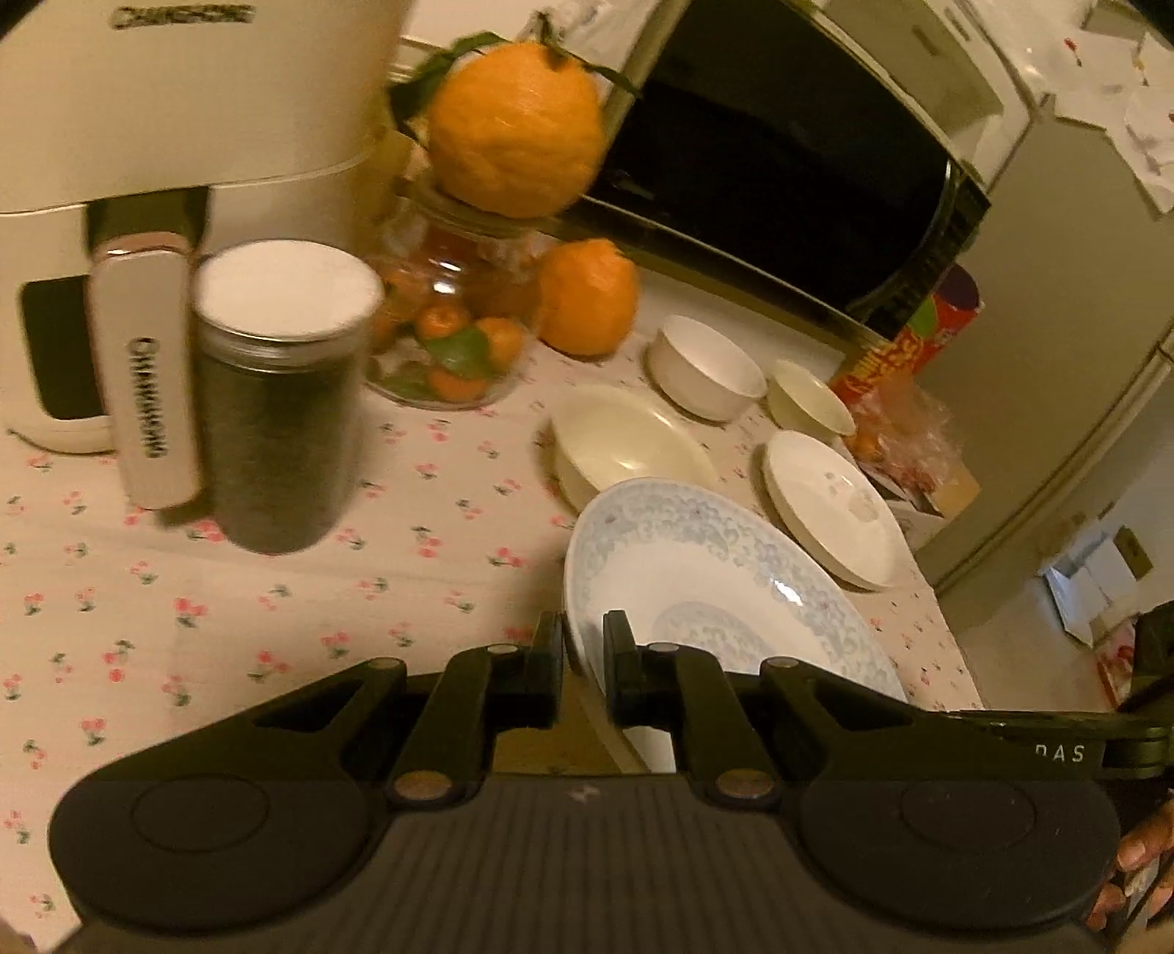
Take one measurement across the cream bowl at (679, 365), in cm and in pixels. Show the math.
Physical size ≈ 9.5 cm
Edges: (654, 339), (751, 404)
Size in pixels = √((751 - 654)² + (404 - 339)²) = 117 px
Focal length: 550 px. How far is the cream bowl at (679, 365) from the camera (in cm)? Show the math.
Distance from the camera = focal length × physical size / size in pixels = 550 × 9.5 / 117 = 44.7 cm
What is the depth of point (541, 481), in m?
0.313
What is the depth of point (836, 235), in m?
0.432
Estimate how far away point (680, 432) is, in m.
0.347
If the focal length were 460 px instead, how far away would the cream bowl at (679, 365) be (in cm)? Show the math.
Distance from the camera = focal length × physical size / size in pixels = 460 × 9.5 / 117 = 37.4 cm
